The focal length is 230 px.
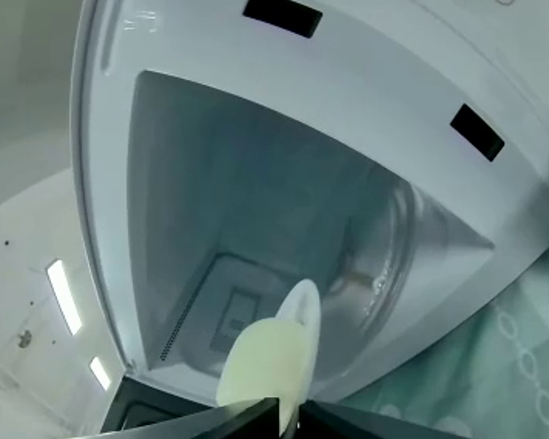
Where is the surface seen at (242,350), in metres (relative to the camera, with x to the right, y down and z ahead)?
(-0.022, 0.082, 0.132)

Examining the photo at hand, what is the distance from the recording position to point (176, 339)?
0.25 meters

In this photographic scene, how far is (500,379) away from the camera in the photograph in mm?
78

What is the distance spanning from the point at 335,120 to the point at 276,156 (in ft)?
0.89

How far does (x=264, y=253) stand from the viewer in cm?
42.2

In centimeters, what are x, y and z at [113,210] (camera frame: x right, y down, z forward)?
(-8.2, -0.8, 11.1)

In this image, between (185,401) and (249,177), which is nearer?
(185,401)

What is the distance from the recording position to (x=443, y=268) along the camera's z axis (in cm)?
12.1

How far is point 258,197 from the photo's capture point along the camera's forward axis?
0.38 m

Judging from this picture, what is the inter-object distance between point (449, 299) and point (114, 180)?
7.68 inches

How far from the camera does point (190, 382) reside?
0.22 m

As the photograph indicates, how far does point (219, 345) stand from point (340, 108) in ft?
1.02

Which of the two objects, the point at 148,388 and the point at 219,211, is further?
the point at 219,211

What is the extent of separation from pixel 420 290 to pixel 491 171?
0.295 ft

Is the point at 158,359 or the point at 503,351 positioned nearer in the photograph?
the point at 503,351

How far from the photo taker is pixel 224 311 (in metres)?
0.34

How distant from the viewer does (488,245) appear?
9.6 cm

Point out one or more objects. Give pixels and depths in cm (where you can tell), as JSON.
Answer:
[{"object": "microwave", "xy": [421, 57]}, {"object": "food", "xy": [253, 361], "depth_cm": 12.3}]
